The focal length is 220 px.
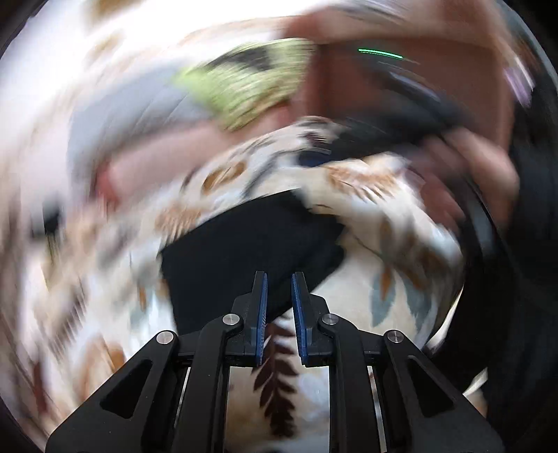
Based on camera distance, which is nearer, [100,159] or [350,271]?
[350,271]

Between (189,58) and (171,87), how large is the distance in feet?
0.750

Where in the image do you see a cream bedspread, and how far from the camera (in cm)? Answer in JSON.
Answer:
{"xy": [384, 216], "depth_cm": 29.2}

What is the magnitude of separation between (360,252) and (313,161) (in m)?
0.128

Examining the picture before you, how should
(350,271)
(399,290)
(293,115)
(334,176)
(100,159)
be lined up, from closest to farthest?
(399,290)
(350,271)
(334,176)
(100,159)
(293,115)

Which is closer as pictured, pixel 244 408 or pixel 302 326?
pixel 302 326

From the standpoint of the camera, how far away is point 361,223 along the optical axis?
0.961ft

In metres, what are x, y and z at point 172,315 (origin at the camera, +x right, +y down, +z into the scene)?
(-0.133, 0.112, 0.235)

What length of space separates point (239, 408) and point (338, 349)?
16.5 centimetres

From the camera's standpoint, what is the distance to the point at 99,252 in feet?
1.301

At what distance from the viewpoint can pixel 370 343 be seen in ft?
0.216

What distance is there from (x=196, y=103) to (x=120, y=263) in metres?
0.555

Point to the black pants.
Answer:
[244, 244]

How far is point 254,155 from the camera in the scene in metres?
0.599

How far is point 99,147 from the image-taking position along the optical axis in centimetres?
49.7

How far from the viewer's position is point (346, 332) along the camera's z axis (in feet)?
0.225

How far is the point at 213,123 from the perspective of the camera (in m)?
0.656

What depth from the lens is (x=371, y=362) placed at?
6.2 centimetres

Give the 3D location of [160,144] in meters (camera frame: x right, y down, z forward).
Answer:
(-0.390, -0.281, 0.612)
